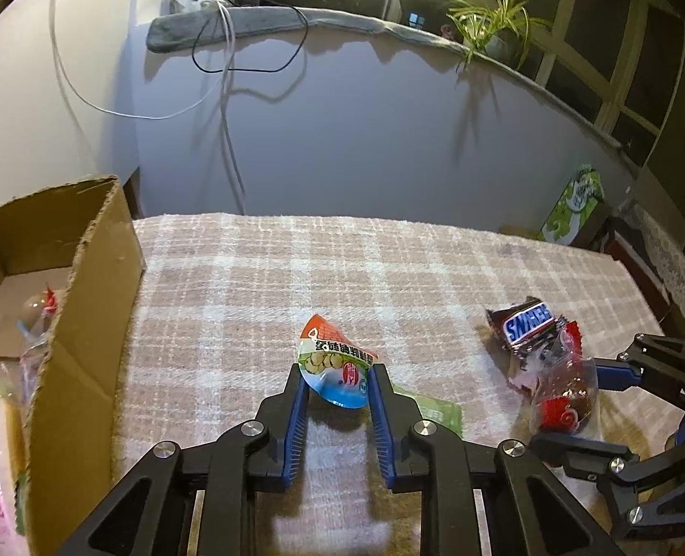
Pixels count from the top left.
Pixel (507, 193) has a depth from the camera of 71 centimeters.
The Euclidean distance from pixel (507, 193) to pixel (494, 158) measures 13 centimeters.
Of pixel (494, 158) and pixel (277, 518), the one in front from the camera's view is pixel (277, 518).
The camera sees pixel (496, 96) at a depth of 50 centimeters.
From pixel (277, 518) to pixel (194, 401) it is 6 centimeters.
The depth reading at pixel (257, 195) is 62 centimeters.
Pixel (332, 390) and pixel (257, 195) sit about 59 centimeters from each other.
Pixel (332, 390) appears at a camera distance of 10 centimeters.
